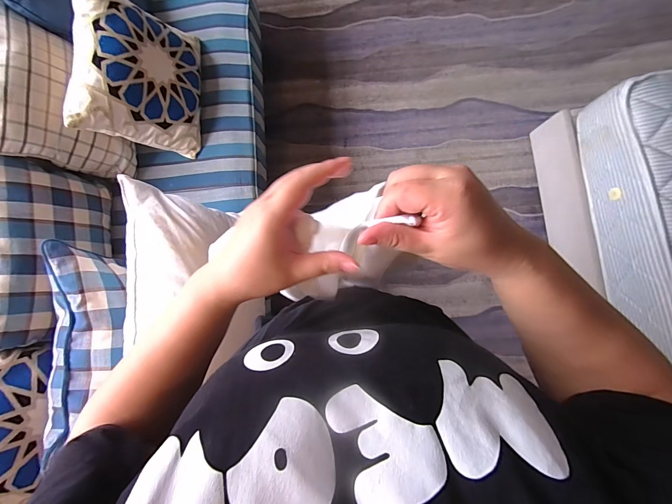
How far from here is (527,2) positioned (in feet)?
5.253

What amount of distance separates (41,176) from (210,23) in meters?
0.740

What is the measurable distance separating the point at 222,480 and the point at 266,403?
1.81 inches

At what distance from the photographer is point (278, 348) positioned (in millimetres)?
261

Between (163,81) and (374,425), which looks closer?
(374,425)

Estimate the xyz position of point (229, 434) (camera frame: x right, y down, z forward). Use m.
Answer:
(-0.065, 0.110, 0.207)

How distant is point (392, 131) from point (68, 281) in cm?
130.4

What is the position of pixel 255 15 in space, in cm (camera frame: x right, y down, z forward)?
(-30.2, -87.9, 121.5)

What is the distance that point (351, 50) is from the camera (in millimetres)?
1576

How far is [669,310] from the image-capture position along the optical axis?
1063 mm

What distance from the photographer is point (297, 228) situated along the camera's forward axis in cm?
29.2

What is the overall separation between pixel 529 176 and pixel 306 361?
5.419 ft

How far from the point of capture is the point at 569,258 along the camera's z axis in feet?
4.780

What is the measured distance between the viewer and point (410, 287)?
1506 mm

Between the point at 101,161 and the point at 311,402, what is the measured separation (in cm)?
106.1

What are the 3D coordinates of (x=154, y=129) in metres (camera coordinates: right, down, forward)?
(-0.533, -0.358, 0.945)

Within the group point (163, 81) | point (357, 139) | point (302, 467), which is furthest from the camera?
point (357, 139)

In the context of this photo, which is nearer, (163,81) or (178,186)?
(163,81)

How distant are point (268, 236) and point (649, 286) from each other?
129.6 cm

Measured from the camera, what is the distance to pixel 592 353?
0.296 m

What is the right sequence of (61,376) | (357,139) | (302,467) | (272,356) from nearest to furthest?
(302,467), (272,356), (61,376), (357,139)

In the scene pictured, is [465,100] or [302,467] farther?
[465,100]

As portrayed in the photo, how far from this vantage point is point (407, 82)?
1.519m
